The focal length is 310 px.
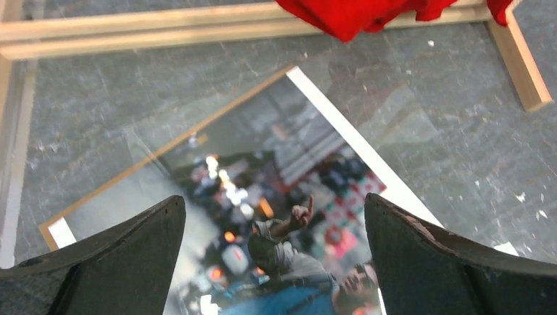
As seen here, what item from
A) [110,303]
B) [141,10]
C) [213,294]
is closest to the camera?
[110,303]

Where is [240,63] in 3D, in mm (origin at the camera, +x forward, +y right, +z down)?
(359, -44, -108)

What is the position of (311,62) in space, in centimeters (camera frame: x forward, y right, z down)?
(36.4, 3.9, -11.1)

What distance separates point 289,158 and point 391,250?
0.687 ft

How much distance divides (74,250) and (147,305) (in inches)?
1.35

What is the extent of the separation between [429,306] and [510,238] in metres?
0.290

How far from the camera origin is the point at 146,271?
104mm

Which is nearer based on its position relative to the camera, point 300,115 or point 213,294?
point 213,294

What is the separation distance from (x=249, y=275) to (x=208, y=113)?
0.171 meters

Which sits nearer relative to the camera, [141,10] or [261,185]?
[261,185]

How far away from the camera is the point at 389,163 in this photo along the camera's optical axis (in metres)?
0.325

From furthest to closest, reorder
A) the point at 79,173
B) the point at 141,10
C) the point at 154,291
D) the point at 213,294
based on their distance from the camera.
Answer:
the point at 141,10
the point at 79,173
the point at 213,294
the point at 154,291

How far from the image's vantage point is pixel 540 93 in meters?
0.337

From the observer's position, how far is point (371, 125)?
1.113ft

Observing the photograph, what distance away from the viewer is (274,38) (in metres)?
0.373

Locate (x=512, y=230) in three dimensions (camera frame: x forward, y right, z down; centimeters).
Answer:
(30.6, 23.3, 7.3)

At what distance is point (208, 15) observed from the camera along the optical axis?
33.7 cm

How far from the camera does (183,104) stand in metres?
0.336

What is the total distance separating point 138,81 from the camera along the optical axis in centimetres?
34.4

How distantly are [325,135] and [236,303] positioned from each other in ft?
0.603

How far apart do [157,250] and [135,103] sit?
0.866 feet

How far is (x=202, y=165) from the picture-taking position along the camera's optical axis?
0.311 metres

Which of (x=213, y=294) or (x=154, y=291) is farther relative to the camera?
(x=213, y=294)
